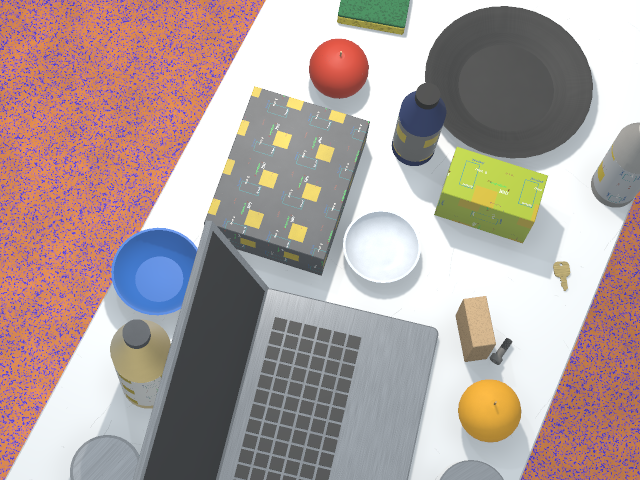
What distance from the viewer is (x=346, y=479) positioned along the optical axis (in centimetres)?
163.8

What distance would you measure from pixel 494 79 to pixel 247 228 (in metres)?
0.414

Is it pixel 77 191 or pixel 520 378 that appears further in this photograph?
pixel 77 191

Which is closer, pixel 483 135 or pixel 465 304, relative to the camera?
pixel 465 304

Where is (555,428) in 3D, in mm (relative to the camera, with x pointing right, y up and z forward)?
(413, -331, 2387)

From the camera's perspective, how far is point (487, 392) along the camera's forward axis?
5.335 feet

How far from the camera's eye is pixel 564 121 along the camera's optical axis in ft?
5.949

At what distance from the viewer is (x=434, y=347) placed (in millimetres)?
1700

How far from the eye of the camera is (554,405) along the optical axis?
240.1 centimetres

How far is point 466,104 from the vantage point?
1827mm

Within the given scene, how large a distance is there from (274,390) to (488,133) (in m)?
0.452

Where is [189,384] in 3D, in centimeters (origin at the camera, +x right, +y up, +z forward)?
(-14.6, -16.2, 152.4)

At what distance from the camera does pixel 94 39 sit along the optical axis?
2.601 metres

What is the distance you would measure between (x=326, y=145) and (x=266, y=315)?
9.03 inches

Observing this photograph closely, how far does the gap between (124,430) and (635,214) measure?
1.237 metres

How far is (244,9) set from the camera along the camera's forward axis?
2640 mm

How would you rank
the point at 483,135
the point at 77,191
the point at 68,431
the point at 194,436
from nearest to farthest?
the point at 194,436 → the point at 68,431 → the point at 483,135 → the point at 77,191

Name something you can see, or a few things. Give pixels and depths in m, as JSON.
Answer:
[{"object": "bottle", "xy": [419, 125], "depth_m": 1.688}, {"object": "box", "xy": [491, 195], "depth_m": 1.701}]
